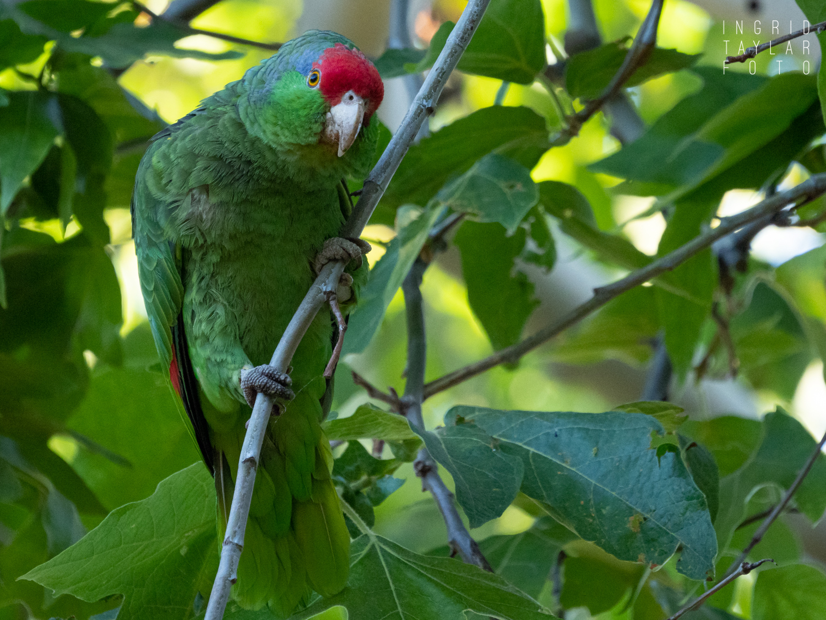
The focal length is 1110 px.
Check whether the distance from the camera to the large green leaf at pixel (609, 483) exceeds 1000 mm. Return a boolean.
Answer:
False
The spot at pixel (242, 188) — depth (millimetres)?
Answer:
638
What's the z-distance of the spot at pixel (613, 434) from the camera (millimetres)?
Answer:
599
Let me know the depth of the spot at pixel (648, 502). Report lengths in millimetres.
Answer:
576
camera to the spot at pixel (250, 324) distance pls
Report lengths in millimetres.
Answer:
664
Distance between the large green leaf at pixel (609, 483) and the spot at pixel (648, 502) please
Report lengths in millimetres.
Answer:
24
